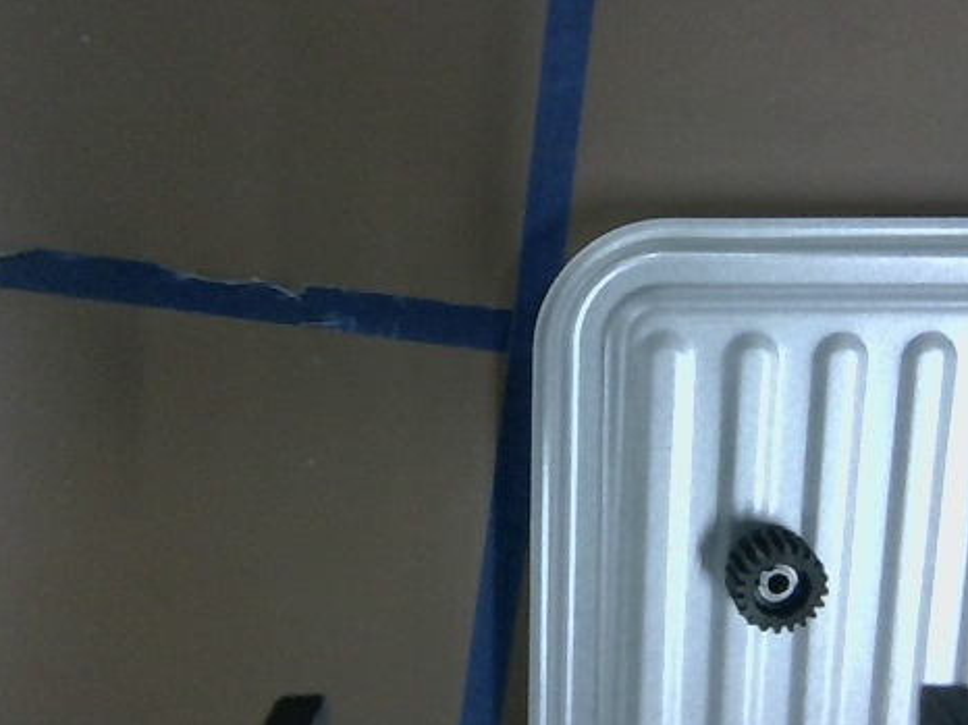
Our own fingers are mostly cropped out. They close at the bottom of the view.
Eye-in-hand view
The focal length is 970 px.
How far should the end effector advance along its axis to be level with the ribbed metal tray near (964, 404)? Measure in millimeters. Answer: 67
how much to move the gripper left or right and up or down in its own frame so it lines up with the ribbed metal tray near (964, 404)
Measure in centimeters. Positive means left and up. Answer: [-8.4, 4.1]
